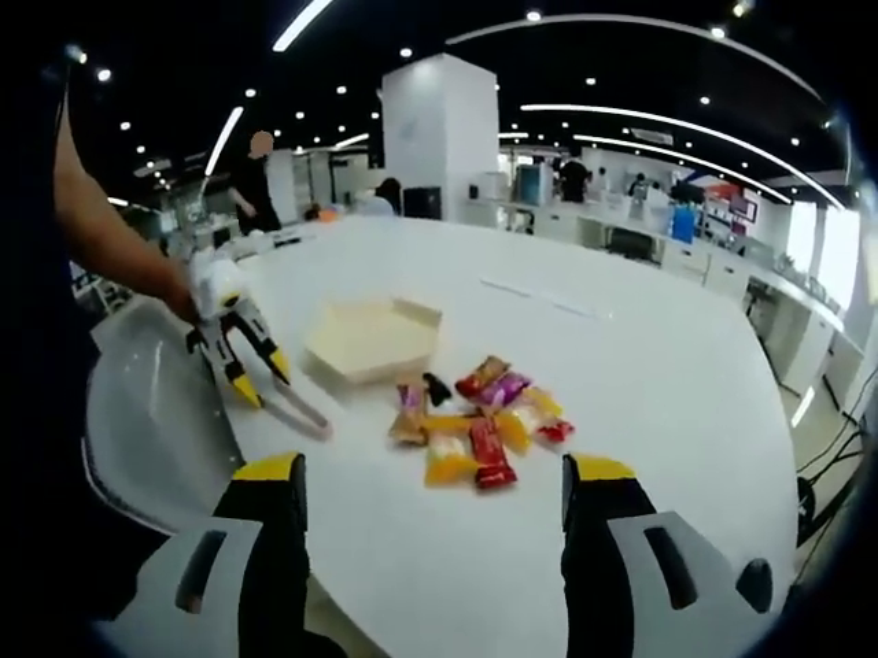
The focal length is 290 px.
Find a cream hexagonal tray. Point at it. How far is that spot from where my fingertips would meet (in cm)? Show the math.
Where the fingertips would meet: at (458, 449), depth ≈ 12.8 cm
Cream hexagonal tray: at (371, 342), depth ≈ 44.9 cm
Ahead = object depth − fingertip depth = 44.9 − 12.8 = 32.1 cm
Right of the fingertips ≈ -11.0 cm
Down from the fingertips ≈ -3.8 cm
Distance = √(ahead² + right² + down²) = √(32.1² + (-11.0)² + (-3.8)²) = 34.1 cm
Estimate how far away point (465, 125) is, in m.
2.704
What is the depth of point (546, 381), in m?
0.362
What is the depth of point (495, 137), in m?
3.079
